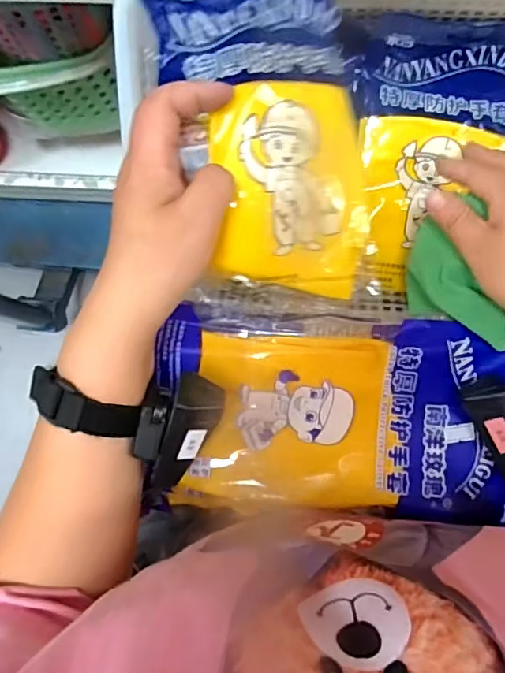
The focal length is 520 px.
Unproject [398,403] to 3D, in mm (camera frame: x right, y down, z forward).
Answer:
(105, 47, 368)

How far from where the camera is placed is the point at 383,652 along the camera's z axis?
20.7 cm

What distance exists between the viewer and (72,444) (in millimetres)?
292

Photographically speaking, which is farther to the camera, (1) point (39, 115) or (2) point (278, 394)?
(1) point (39, 115)

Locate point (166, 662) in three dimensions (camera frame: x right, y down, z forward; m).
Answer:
(-0.032, 0.121, 0.197)

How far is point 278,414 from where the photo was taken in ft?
1.206

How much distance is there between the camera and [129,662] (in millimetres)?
198

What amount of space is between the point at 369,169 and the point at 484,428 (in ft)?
0.723

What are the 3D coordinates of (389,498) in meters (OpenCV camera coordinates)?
(0.096, 0.113, 0.362)

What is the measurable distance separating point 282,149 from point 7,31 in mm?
355

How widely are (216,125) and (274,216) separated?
6.3 cm

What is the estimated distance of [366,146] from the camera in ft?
1.359

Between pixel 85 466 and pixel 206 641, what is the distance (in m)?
0.126

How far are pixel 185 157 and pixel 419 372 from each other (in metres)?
0.211

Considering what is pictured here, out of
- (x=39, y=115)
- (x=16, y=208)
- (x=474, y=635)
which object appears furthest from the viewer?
(x=16, y=208)

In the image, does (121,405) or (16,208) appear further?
(16,208)

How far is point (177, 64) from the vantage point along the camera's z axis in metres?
0.303

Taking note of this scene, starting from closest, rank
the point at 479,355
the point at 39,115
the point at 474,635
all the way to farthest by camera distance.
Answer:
the point at 474,635 < the point at 479,355 < the point at 39,115

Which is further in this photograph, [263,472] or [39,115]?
[39,115]

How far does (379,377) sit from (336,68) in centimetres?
20.6

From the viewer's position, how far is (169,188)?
277mm

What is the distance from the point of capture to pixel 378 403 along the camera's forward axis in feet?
1.192

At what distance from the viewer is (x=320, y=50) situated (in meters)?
0.323
